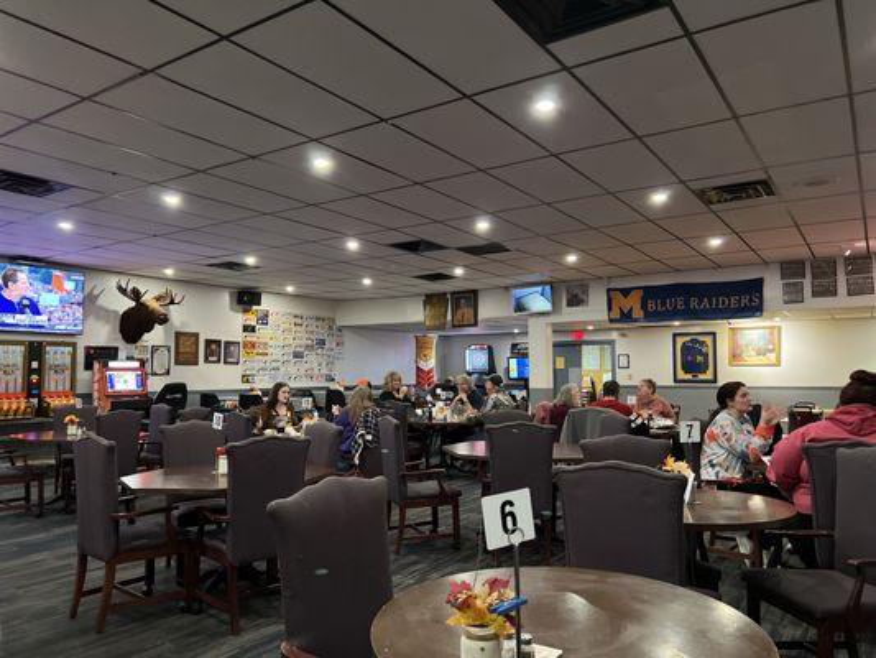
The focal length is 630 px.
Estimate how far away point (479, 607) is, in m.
1.41
